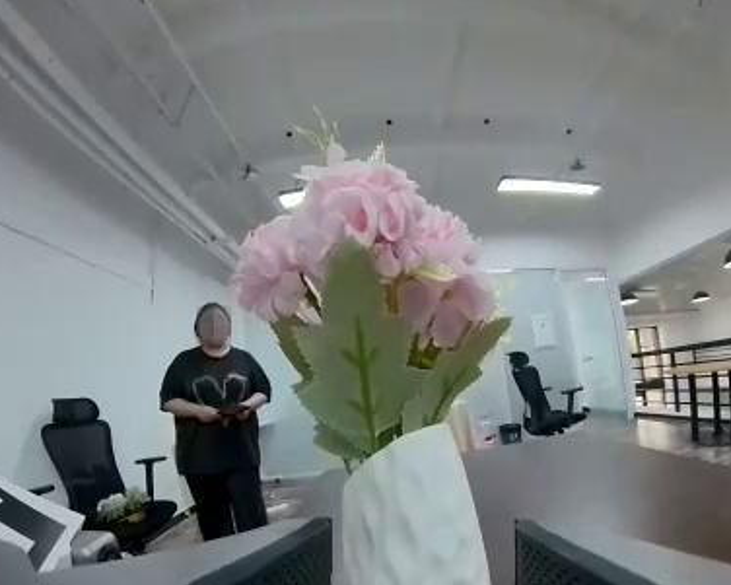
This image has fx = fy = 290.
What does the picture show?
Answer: A vase of flowers seen close up in an office-like room, with a person standing behind it.
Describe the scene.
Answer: A white textured vase holding pink flowers and green leaves stands in the foreground of a bright office-like room. Behind it, a person in dark clothes stands near a black office chair with more flowers on its seat. Another black chair, glass panels and ceiling lights are visible in the background.
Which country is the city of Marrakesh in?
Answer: Morocco
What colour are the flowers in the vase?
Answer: Light pink
So how far is the person at x=212, y=422 from the surface at x=490, y=393? I need it in m. Tell me briefly.
Answer: ~3.09 meters
Estimate the real-world distance between the surface at x=500, y=354 and the surface at x=467, y=146. I need it in m. Tell me briefly.
Answer: Close to 2.51 meters.
